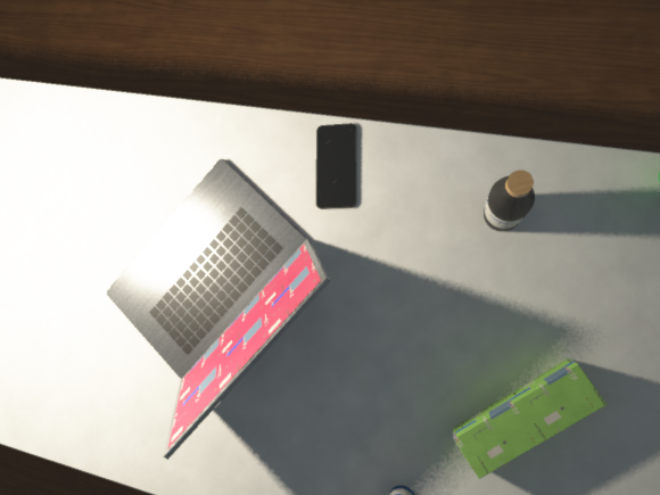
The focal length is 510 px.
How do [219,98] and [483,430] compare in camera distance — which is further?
[219,98]

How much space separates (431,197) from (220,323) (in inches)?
17.10

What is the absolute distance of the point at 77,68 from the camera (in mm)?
1808

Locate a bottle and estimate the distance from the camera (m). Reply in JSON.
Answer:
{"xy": [509, 200], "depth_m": 0.644}

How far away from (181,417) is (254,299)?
223mm

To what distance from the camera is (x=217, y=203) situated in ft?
3.062

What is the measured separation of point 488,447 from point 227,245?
1.791ft

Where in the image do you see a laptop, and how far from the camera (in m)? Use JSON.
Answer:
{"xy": [217, 290], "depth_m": 0.916}

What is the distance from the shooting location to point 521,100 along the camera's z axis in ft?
4.693

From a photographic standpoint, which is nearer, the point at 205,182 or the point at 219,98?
the point at 205,182

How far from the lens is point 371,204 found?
876 mm

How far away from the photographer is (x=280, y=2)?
164.2 centimetres

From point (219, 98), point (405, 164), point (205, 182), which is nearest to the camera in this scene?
point (405, 164)

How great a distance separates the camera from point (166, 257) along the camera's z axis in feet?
3.109

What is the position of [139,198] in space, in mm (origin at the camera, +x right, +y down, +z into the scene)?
(-370, -95, 988)

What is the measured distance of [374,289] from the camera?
0.860m

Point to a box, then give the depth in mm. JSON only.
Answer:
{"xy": [527, 417], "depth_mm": 723}

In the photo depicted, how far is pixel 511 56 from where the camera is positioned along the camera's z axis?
144.9 cm

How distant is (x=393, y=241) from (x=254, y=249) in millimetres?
248

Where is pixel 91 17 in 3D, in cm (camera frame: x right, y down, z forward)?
(-84.7, -81.7, 181.5)
